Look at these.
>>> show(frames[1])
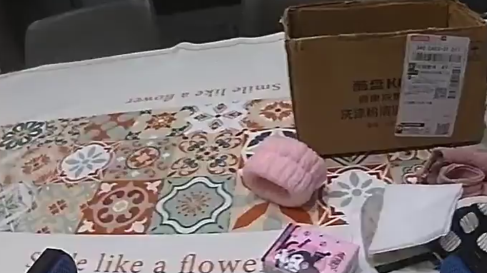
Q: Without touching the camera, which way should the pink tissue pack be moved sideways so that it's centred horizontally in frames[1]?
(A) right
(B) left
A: B
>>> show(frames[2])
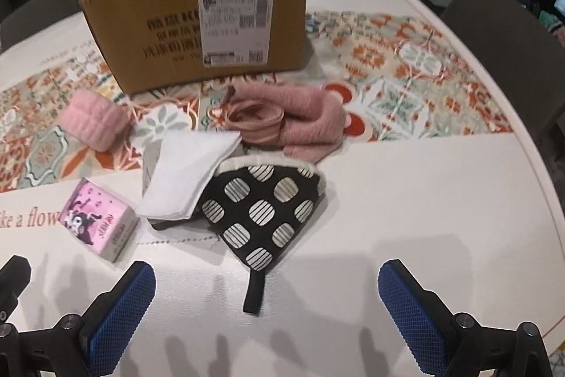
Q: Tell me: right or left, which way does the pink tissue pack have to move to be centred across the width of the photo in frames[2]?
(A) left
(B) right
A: B
